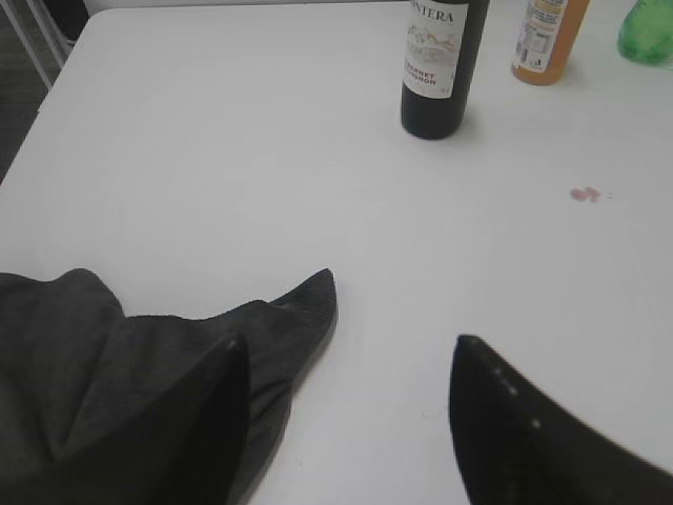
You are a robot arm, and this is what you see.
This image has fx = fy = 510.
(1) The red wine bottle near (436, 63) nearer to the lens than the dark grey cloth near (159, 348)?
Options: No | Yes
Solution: No
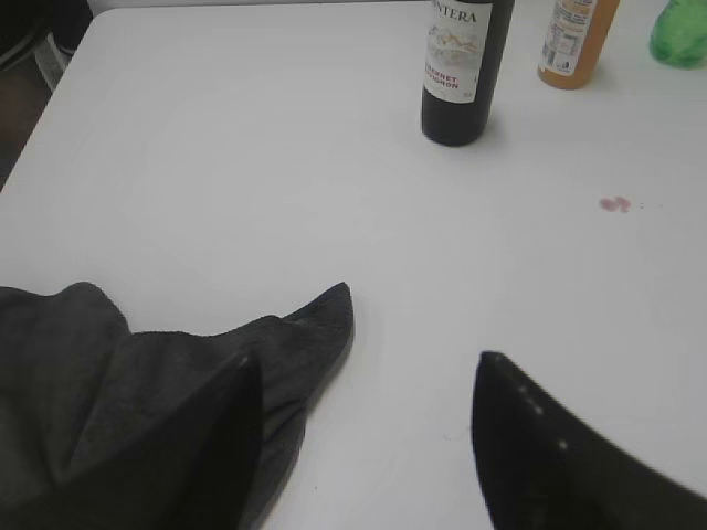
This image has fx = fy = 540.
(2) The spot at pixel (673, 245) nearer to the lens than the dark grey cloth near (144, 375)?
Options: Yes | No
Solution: No
